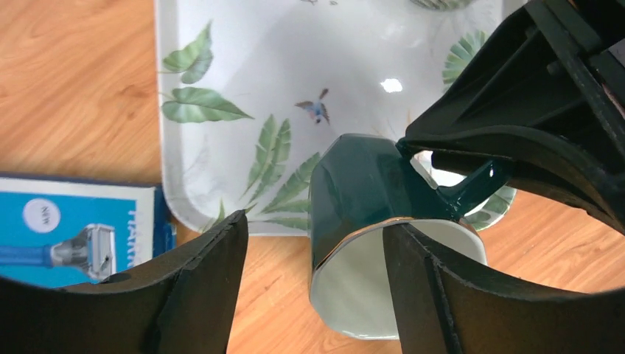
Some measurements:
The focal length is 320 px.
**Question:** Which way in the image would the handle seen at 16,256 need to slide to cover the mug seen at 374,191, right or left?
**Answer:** right

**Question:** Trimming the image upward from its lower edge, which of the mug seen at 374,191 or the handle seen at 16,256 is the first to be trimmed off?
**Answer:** the handle

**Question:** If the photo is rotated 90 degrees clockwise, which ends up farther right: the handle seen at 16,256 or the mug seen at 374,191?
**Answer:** the mug

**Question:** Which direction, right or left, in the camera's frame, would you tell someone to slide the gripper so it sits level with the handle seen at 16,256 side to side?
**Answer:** left

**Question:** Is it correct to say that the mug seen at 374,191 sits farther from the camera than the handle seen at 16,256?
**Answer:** no

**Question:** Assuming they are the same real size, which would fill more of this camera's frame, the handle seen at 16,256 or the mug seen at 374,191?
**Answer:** the mug

